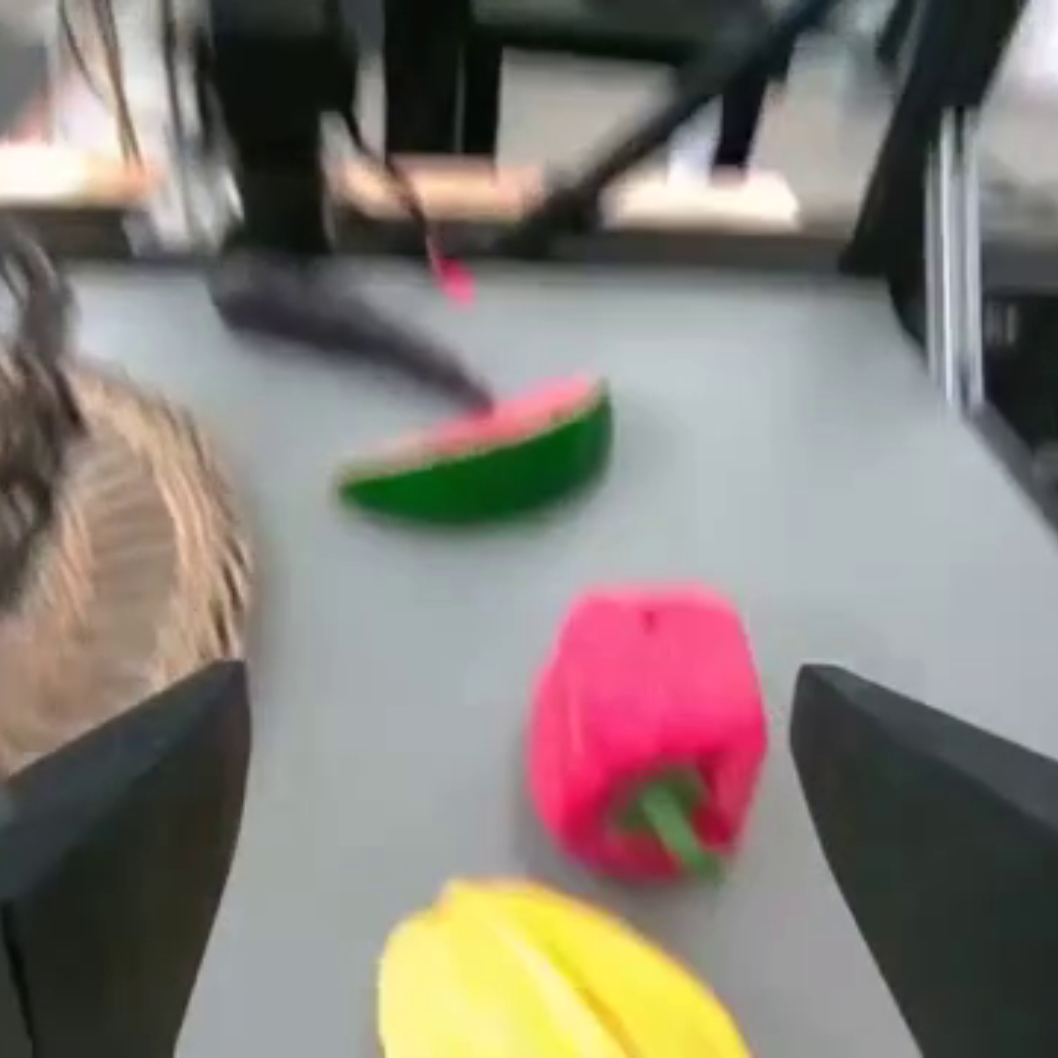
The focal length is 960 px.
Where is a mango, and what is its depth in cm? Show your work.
Pixel: (553, 977)
Edges: (380, 968), (683, 968)
Size in the image = 683 - 380 = 303 px
Actual size ≈ 7.2 cm
Distance = focal length · actual size / size in the image = 960 · 7.2 / 303 = 22.8 cm
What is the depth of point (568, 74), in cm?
84.7
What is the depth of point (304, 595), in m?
0.362
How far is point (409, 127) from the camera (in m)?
0.900
